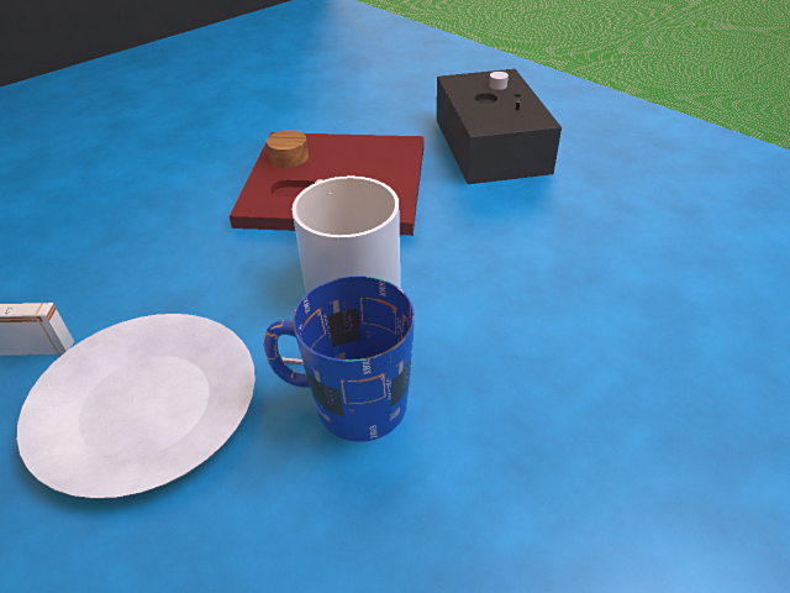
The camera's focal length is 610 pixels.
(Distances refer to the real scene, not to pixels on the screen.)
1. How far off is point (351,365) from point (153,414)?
About 0.179 m
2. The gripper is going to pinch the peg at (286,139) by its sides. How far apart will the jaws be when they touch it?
About 0.044 m
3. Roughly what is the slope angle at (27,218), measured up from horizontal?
About 0°
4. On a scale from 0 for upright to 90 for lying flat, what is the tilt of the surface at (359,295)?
About 3°
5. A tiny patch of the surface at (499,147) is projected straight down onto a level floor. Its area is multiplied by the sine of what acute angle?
About 0°
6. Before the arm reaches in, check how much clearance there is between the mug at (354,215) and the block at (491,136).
About 0.158 m
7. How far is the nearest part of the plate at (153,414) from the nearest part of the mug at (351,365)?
About 0.023 m
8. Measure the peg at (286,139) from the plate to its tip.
About 0.022 m
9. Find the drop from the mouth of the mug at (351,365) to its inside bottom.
About 0.085 m
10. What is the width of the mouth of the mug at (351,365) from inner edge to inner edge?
About 0.076 m
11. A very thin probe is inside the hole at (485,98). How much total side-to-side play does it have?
About 0.027 m
